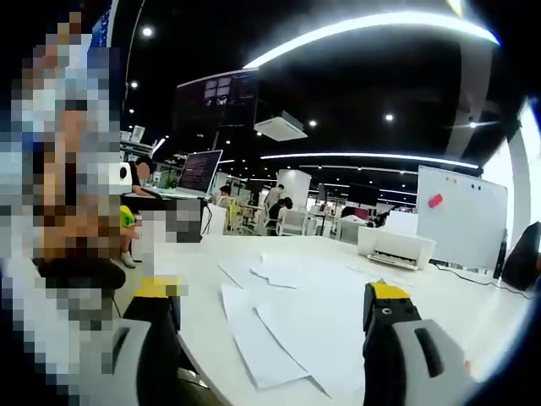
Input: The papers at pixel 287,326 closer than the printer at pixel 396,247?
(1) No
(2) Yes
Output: (2)
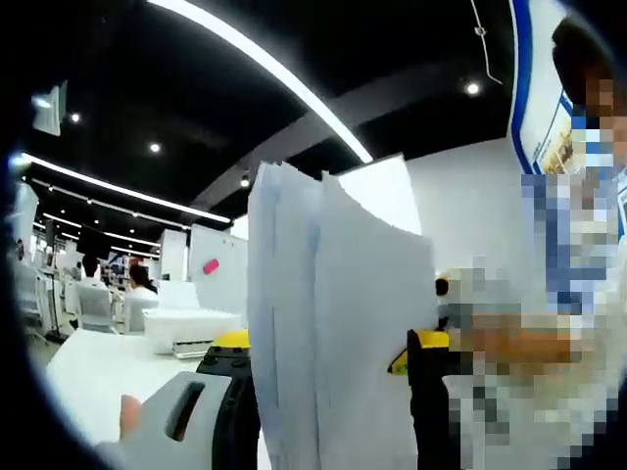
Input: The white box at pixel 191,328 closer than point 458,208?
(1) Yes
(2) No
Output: (1)
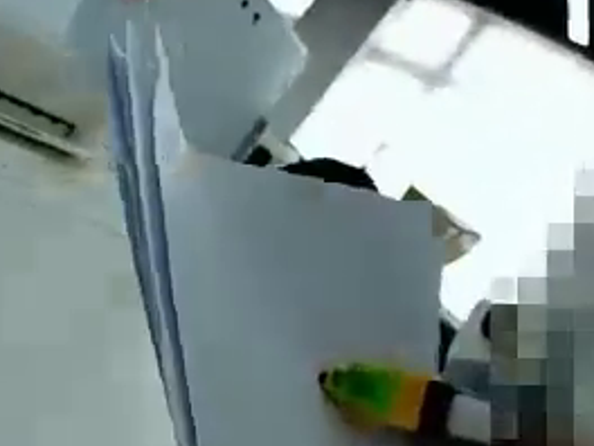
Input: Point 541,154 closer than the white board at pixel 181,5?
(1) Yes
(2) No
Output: (2)
